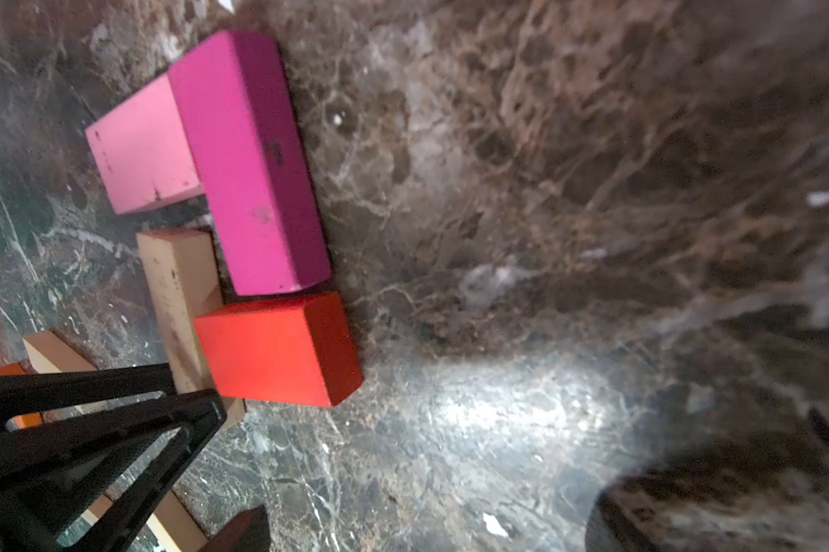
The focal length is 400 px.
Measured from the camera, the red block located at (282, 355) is 11.9 cm away.
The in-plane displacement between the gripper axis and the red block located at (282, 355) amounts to 4.3 cm left and 2.2 cm up.
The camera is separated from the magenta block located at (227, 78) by 9.6 cm.
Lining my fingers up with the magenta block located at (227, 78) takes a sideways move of 4.8 cm left.
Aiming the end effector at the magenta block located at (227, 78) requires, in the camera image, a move up.
